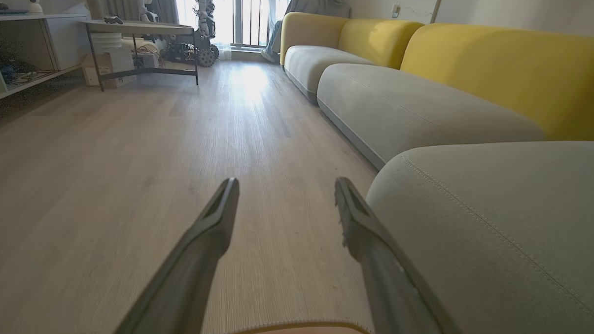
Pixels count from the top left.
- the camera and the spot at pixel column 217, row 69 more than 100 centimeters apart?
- Yes.
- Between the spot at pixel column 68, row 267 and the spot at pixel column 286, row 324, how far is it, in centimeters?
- roughly 57.3 centimeters
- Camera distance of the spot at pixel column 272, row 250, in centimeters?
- That's 68.6 centimeters.
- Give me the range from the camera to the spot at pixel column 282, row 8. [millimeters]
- I'd say 3075 millimeters.
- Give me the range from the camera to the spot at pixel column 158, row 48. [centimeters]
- 255.5 centimeters, roughly.
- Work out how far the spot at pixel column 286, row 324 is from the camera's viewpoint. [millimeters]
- The camera is 378 millimeters from the spot at pixel column 286, row 324.
